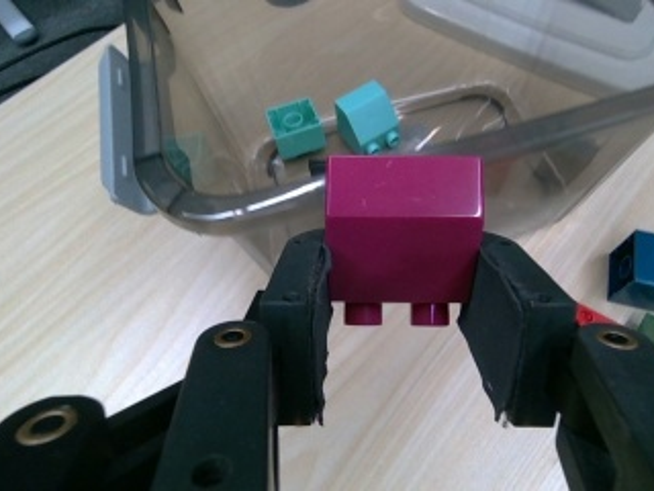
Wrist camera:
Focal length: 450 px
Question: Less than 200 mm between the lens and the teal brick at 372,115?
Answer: No.

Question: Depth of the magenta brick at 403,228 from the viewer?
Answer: Approx. 93 mm.

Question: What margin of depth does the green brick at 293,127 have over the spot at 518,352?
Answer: Approx. 221 mm.

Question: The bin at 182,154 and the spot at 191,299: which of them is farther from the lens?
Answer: The spot at 191,299.

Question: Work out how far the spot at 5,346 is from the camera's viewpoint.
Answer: Approx. 277 mm.

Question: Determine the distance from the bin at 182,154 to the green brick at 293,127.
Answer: Approx. 124 mm.

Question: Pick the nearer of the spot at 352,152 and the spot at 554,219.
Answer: The spot at 554,219.

